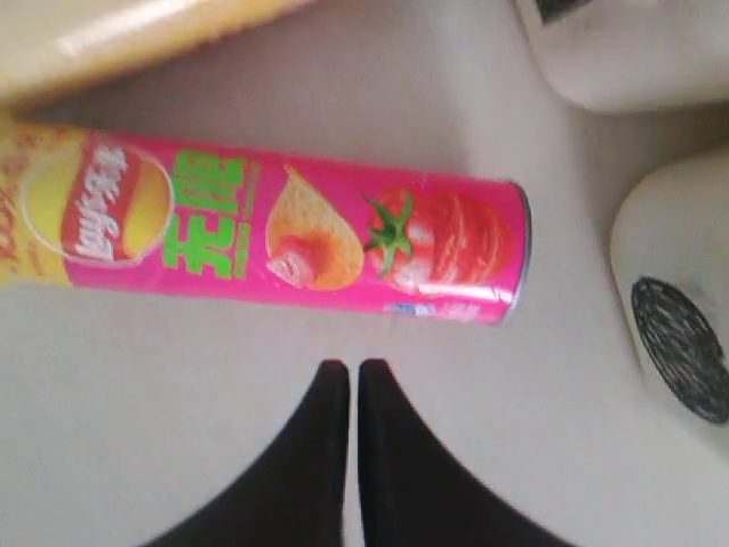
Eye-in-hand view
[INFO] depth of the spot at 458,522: 6.5 cm
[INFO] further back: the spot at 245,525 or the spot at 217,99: the spot at 217,99
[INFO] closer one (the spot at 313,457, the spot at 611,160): the spot at 313,457
